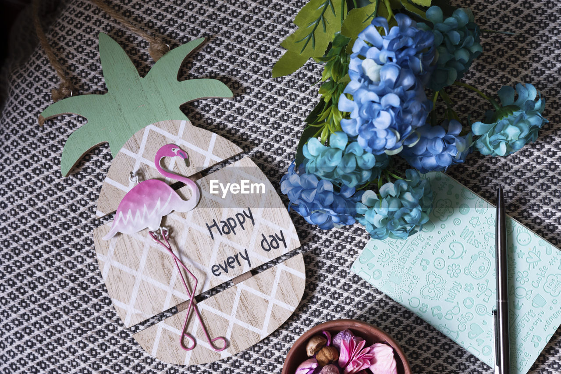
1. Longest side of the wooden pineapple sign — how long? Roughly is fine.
I'd guess 256 mm.
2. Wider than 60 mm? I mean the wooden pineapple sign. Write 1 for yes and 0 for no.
1
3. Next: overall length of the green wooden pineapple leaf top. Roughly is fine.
I make the green wooden pineapple leaf top about 136 mm.
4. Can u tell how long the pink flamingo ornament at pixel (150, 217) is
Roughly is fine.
Looks like 148 mm.
